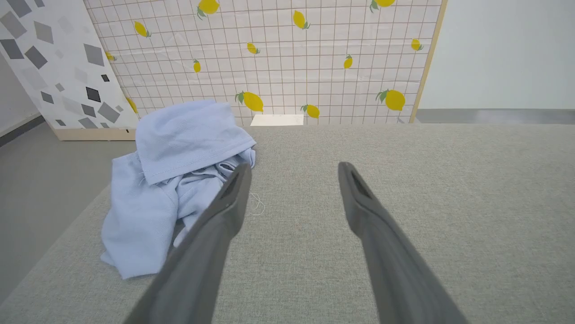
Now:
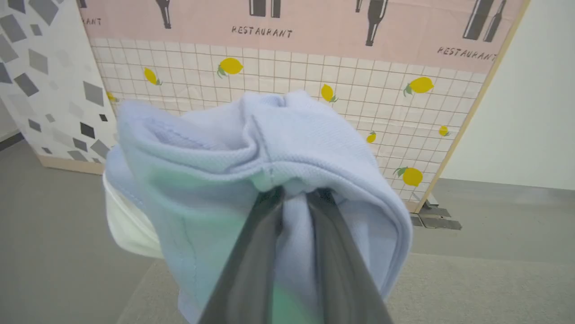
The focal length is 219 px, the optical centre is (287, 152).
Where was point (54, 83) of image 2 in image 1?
[60, 51]
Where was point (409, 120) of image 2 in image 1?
[381, 37]
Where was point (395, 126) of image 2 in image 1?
[368, 46]
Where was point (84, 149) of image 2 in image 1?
[93, 115]
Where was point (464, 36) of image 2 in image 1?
out of view
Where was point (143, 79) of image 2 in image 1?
[135, 33]
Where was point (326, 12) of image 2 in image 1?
out of view
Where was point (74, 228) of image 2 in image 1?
[90, 181]
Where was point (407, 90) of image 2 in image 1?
[373, 5]
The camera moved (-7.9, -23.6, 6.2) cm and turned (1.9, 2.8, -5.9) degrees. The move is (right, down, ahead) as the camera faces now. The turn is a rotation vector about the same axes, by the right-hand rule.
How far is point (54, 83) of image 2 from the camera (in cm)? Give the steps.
Same point in image 1: (60, 51)
Lens distortion: too large to triangulate
Depth ≈ 76.6 cm
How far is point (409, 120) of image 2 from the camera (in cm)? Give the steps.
Same point in image 1: (381, 37)
Lens distortion: small
With the camera's turn undone = (381, 37) rotated by (-1.9, -2.8, 5.9) degrees = (378, 58)
Parallax in y = 58 - 120 = -62 px
Pixels from centre = 58 - 152 = -94 px
Depth = (focal length * move down - pixels from centre * move ahead) / parallax = (219 * (-23.6) - (-94) * 6.2) / (-62) = (-5168.4 - (-582.8)) / (-62) = -4585.6 / (-62) = 74.0 cm
